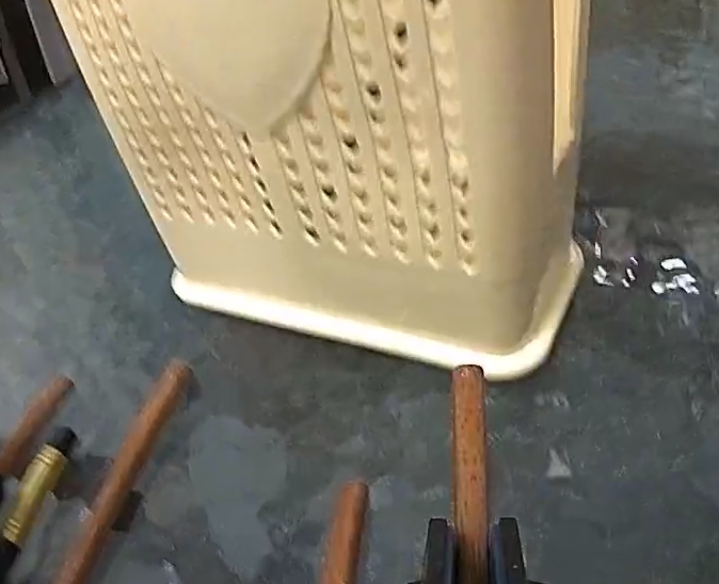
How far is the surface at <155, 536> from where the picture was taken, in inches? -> 6.4 in
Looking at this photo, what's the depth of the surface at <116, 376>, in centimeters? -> 21.1 cm
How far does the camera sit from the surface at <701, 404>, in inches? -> 6.2 in
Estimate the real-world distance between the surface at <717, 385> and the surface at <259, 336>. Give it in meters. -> 0.140 m
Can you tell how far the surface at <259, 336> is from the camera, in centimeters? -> 21.1 cm
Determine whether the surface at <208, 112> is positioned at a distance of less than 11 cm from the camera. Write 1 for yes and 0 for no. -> 0
